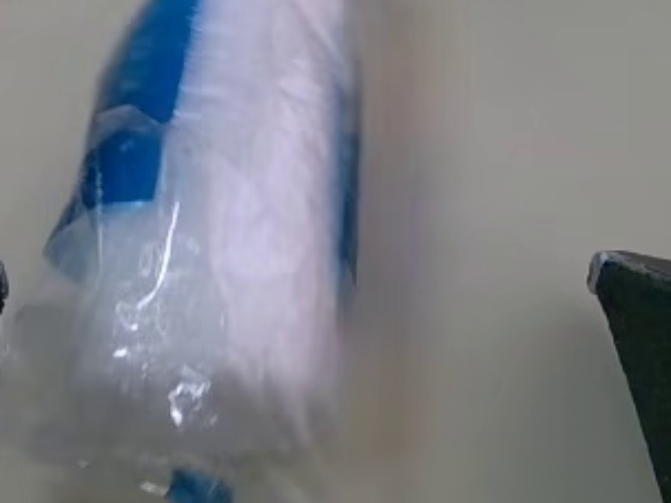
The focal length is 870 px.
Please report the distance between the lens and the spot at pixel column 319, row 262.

10.8 centimeters

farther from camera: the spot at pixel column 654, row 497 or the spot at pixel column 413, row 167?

The spot at pixel column 413, row 167

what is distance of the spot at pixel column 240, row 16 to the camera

12.1 centimeters

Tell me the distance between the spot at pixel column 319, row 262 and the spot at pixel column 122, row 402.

3.0 centimeters

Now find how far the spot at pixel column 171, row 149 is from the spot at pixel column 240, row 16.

2.6 centimeters

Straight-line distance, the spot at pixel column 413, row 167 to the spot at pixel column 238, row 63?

3.2 centimeters

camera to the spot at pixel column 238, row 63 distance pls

11.6 centimeters

